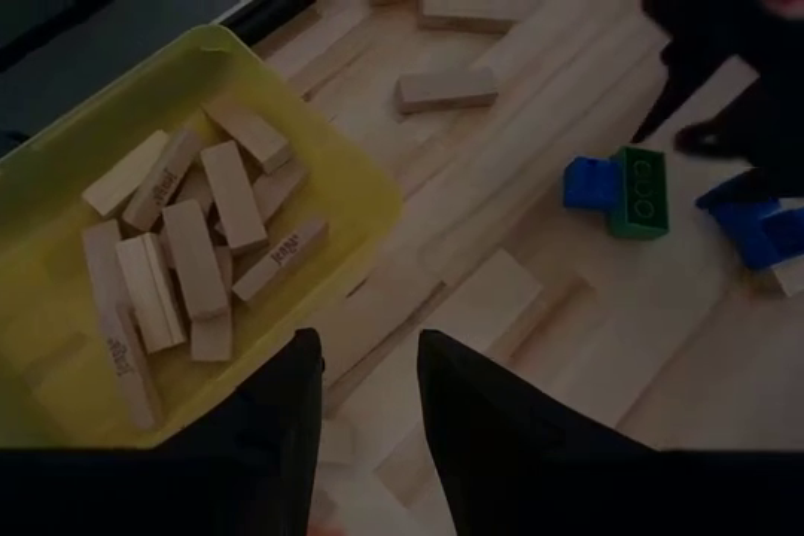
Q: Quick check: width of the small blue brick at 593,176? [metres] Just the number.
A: 0.040
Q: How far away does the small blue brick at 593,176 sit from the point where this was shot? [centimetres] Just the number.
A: 34.7
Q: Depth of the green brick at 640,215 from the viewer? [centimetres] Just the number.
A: 33.8
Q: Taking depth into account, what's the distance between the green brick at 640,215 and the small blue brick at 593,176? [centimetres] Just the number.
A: 4.2
